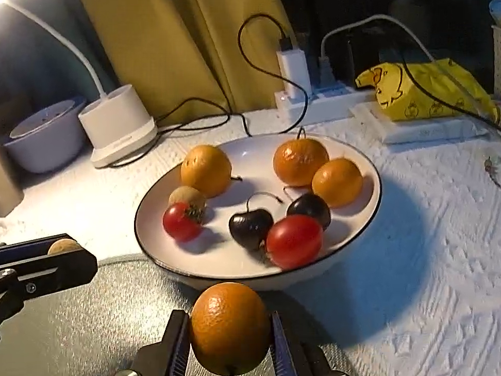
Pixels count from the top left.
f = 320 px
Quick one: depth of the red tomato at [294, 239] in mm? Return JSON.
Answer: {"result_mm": 172}
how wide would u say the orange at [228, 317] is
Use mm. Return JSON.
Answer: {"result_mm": 28}
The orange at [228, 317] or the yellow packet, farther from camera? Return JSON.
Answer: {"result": "yellow packet"}
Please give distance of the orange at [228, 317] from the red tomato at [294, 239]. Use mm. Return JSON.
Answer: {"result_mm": 79}
